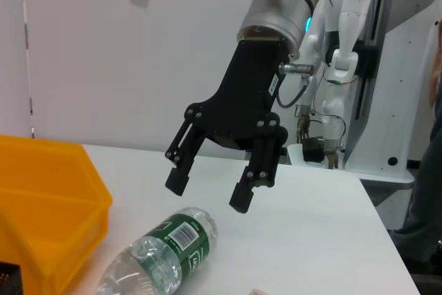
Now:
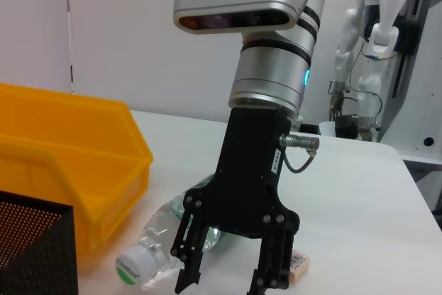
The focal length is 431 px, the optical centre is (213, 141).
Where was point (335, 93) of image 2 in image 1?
[302, 116]
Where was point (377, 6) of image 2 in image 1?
[336, 32]
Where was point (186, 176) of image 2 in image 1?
[149, 214]
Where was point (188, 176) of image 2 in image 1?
[151, 214]
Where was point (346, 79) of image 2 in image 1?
[311, 103]
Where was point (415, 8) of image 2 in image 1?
[373, 34]
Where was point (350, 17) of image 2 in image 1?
[311, 42]
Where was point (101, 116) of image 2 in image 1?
[56, 159]
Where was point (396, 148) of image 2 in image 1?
[361, 170]
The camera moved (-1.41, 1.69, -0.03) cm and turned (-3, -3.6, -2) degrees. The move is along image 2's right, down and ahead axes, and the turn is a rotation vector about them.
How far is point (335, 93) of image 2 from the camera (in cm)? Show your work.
Match in image 1: (302, 116)
Lens distortion: small
Corrected for the turn = (302, 116) rotated by (3, 3.6, 2) degrees = (332, 96)
Disparity in x = 332 - 335 = -3 px, too small to triangulate
Depth ~ 237.4 cm
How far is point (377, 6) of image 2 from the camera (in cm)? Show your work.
Match in image 1: (336, 32)
Lens distortion: small
Corrected for the turn = (336, 32) rotated by (3, 3.6, 2) degrees = (372, 10)
Disparity in x = 372 - 377 = -5 px, too small to triangulate
Depth ~ 185.5 cm
